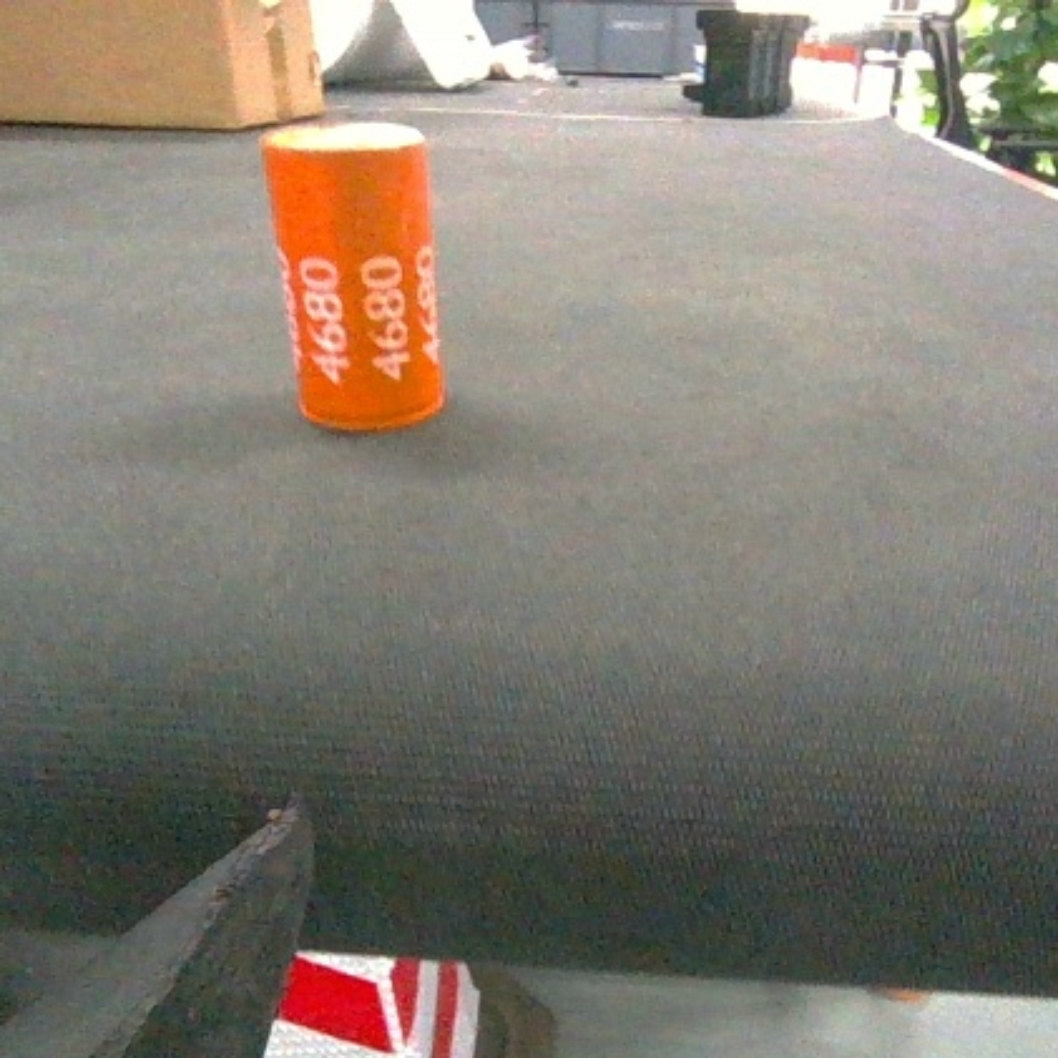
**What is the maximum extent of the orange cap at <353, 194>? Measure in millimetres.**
Probably 85 millimetres.

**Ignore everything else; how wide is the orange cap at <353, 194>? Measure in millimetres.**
My estimate is 44 millimetres.

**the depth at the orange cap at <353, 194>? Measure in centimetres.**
That's 28.0 centimetres.

